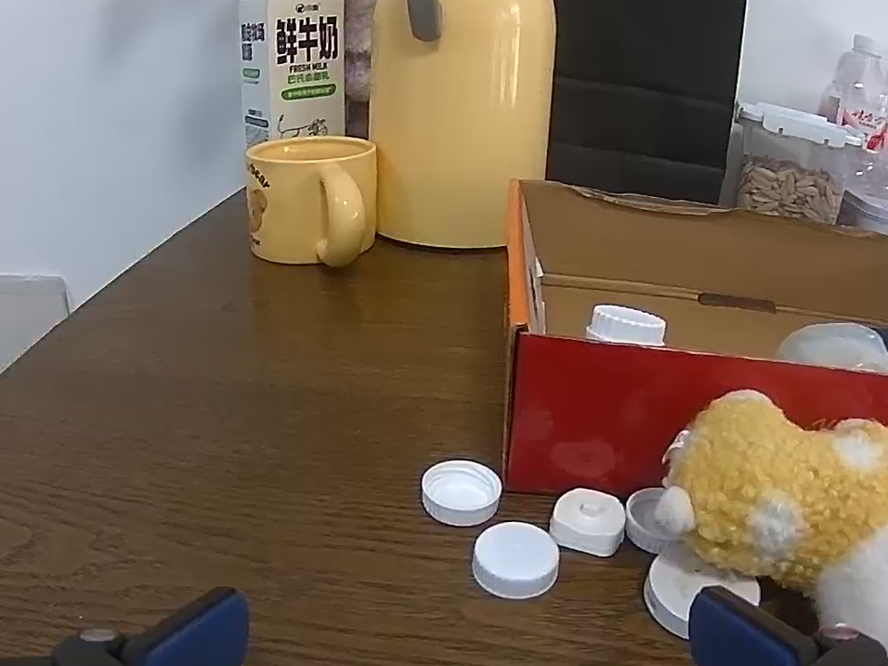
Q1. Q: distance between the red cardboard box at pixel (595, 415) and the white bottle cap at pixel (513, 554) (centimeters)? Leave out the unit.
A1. 5.8

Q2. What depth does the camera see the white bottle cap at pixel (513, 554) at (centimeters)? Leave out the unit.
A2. 23.3

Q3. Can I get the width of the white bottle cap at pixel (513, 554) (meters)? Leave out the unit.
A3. 0.029

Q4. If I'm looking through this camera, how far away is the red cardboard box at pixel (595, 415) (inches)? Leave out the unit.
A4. 9.8

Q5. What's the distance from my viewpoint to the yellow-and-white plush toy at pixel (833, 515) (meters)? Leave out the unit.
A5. 0.198

